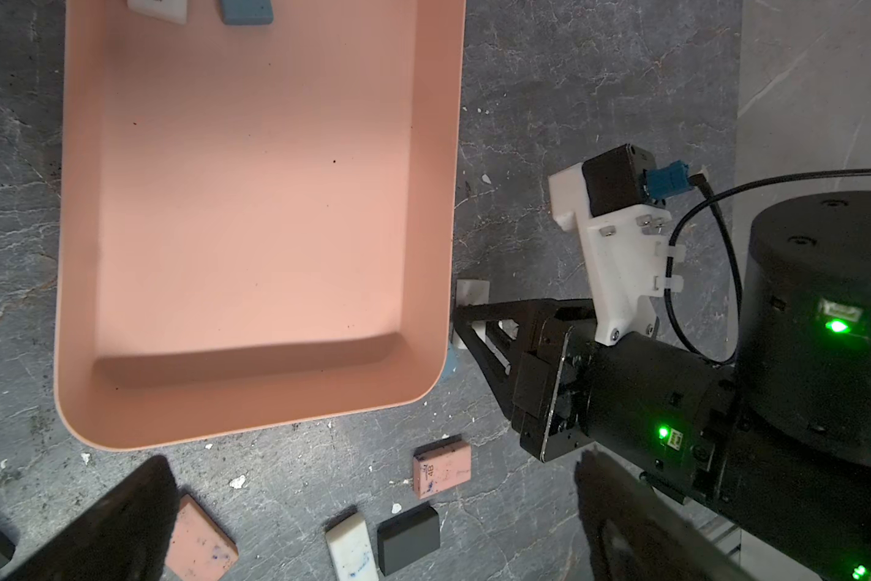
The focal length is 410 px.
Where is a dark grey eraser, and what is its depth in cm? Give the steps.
Pixel: (406, 534)
Opposite edges: (378, 553), (438, 521)
Size in the image = √((438 - 378)² + (553 - 521)²) = 68 px
Physical size ≈ 4.6 cm
Depth = focal length × physical size / size in the image = 410 × 4.6 / 68 = 27.7 cm
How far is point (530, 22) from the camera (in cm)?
31.7
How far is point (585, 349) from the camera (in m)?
0.19
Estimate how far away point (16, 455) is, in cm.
18.2
